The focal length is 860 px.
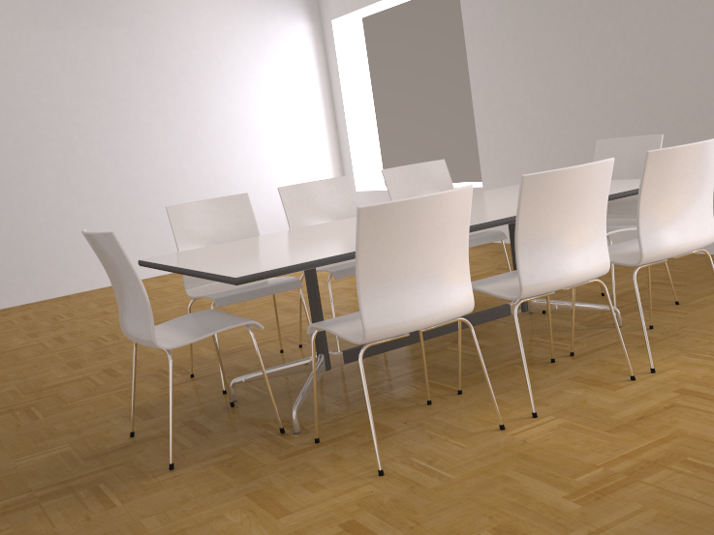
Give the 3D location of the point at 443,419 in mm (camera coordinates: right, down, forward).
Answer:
(342, 604, 3409)

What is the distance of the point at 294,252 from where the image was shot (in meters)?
3.51

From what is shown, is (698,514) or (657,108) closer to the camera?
(698,514)

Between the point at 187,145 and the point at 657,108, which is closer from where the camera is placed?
the point at 657,108

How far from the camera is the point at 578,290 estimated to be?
17.7 ft

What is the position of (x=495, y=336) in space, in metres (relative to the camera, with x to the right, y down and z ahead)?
(0.74, 0.37, 4.57)

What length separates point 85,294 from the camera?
27.7ft

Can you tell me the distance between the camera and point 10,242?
8279 mm

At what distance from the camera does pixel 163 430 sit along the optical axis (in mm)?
3782

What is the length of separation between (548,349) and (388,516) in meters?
1.80

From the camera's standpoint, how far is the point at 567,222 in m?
3.29

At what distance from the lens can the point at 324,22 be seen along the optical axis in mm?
9768

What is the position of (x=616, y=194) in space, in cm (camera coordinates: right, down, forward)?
(120, -33, 395)

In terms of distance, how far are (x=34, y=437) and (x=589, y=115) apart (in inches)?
183

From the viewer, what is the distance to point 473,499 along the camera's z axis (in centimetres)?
265

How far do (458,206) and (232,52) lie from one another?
687cm

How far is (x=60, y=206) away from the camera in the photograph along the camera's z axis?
27.9 ft

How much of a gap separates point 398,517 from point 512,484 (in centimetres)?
39

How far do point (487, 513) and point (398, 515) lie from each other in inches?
10.7

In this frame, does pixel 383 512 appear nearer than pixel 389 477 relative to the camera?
Yes

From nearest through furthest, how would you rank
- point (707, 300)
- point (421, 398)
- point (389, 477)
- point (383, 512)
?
point (383, 512) < point (389, 477) < point (421, 398) < point (707, 300)

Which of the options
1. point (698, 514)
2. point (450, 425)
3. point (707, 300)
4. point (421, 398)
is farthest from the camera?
point (707, 300)

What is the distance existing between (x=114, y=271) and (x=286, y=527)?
4.17 feet
